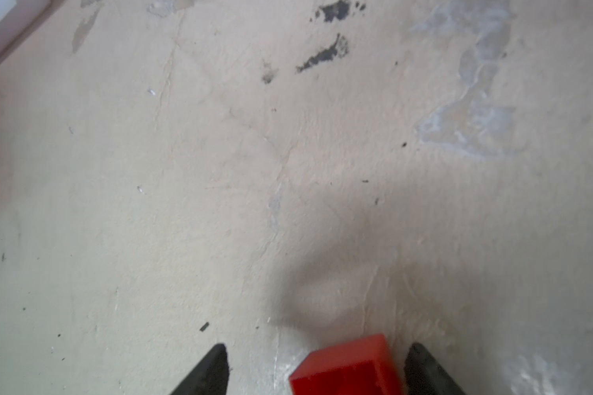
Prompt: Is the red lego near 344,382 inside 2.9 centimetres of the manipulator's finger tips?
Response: Yep

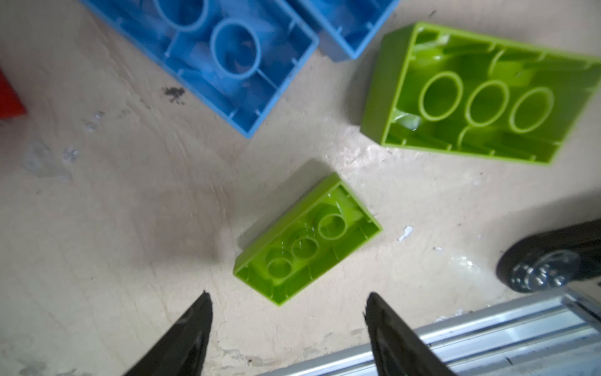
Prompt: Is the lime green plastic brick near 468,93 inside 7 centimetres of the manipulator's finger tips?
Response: Nope

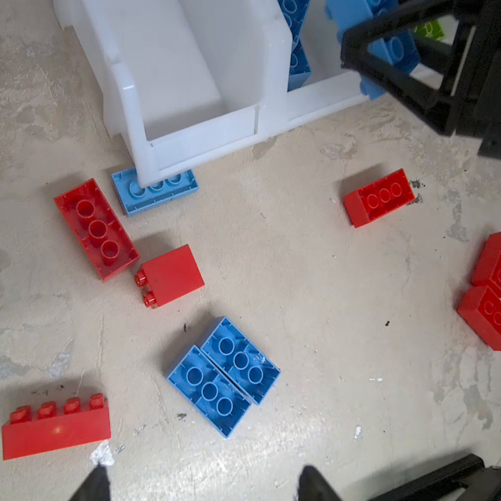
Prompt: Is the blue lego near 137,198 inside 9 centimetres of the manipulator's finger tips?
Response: Nope

